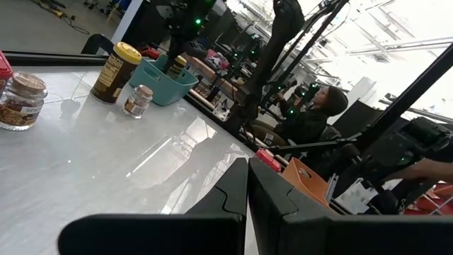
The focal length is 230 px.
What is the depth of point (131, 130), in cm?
41.8
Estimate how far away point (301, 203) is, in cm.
6.3
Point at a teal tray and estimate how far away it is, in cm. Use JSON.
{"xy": [168, 88], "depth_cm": 55.5}
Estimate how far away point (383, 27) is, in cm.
363.4
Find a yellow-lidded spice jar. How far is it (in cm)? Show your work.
Position in the image: (124, 59)
Edge pixels: (101, 101), (131, 46)
Size in pixels = sqrt((131 - 101)^2 + (101 - 46)^2) = 63 px
Actual size: about 11.7 cm
Distance from the camera = focal length * actual size / size in pixels = 230 * 11.7 / 63 = 42.7 cm
